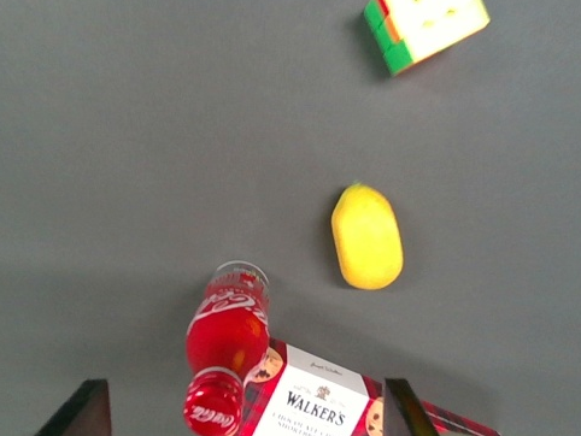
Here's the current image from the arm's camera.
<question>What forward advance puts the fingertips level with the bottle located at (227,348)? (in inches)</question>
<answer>4.0 inches</answer>
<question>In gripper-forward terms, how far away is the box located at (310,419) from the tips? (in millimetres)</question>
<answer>208 millimetres</answer>
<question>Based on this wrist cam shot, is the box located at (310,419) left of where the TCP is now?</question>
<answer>no</answer>
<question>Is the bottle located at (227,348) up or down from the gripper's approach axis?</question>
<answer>down</answer>
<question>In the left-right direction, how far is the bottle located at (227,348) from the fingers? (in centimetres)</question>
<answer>1.5 centimetres to the left</answer>
